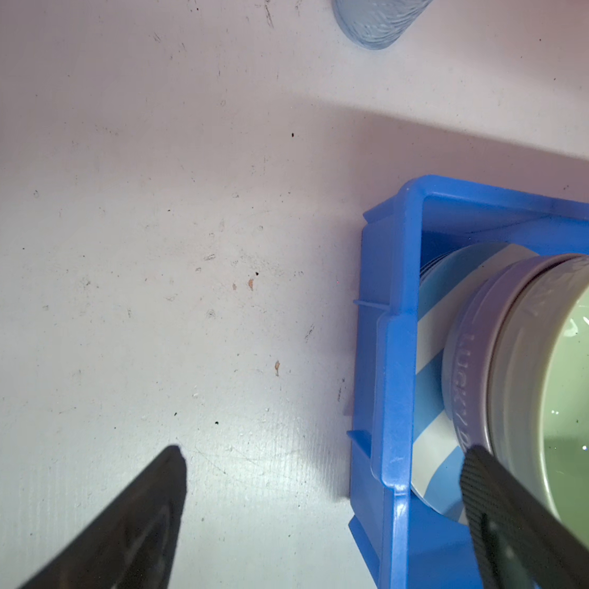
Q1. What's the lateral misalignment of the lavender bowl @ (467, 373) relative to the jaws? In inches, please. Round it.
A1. Right: 3 inches.

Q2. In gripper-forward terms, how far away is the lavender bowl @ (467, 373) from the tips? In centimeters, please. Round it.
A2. 9 centimeters.

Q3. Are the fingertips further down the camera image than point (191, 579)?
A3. No.

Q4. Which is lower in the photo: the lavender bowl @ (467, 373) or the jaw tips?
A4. The jaw tips.

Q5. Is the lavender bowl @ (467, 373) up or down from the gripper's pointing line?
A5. Down.

